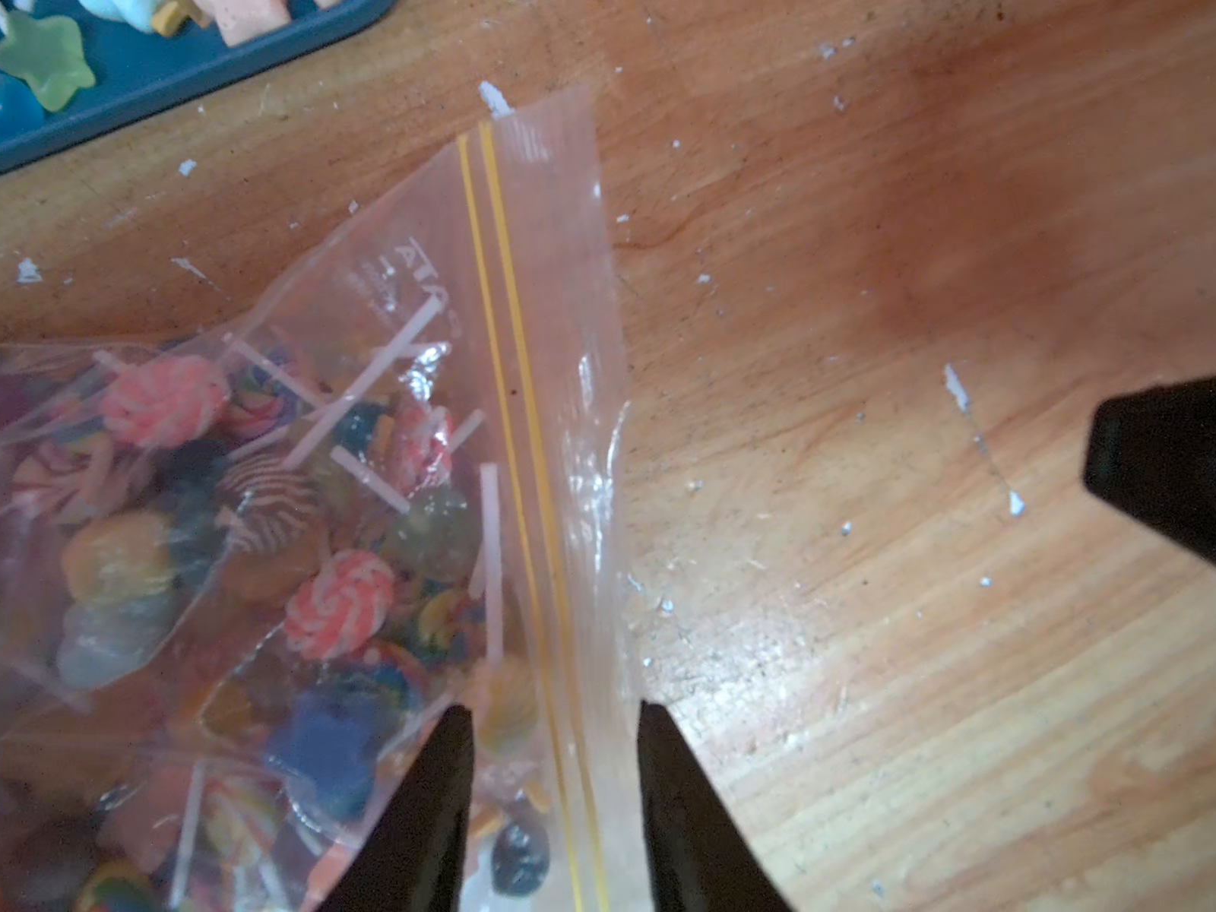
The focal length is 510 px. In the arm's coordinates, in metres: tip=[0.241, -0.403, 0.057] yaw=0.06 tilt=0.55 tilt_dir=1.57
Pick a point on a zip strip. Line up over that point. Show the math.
Zip strip: at (555, 745)
Spot straight below the gripper: (541, 658)
Gap right in the image ≈ 0.004 m
Gap up in the image ≈ -0.021 m
Image right, in the arm's axes = (cos(yaw), sin(yaw)) = (cos(0.06), sin(0.06)) = (0.998, 0.060)
Image up, in the arm's axes = (-sin(yaw), cos(yaw)) = (-0.060, 0.998)
Move = gap right × image right + gap up × image up = 0.004 × (0.998, 0.060) + (-0.021) × (-0.060, 0.998) = (0.005, -0.021) m
Target = tip + move = (0.241, -0.403) + (0.005, -0.021) = (0.246, -0.424) m
Length of the move = √(0.005² + (-0.021)²) = 0.022 m
Already lined up (within 0.02 m)? 0.022 ≥ 0.02, so no
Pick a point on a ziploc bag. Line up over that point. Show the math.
Ziploc bag: at (135, 691)
Spot straight below the gripper: (541, 658)
Gap right in the image ≈ -0.091 m
Gap up in the image ≈ -0.001 m
Image right, in the arm's axes = (cos(yaw), sin(yaw)) = (cos(0.06), sin(0.06)) = (0.998, 0.060)
Image up, in the arm's axes = (-sin(yaw), cos(yaw)) = (-0.060, 0.998)
Move = gap right × image right + gap up × image up = -0.091 × (0.998, 0.060) + (-0.001) × (-0.060, 0.998) = (-0.091, -0.006) m
Target = tip + move = (0.241, -0.403) + (-0.091, -0.006) = (0.150, -0.409) m
Length of the move = √((-0.091)² + (-0.006)²) = 0.091 m
Already lined up (within 0.02 m)? 0.091 ≥ 0.02, so no
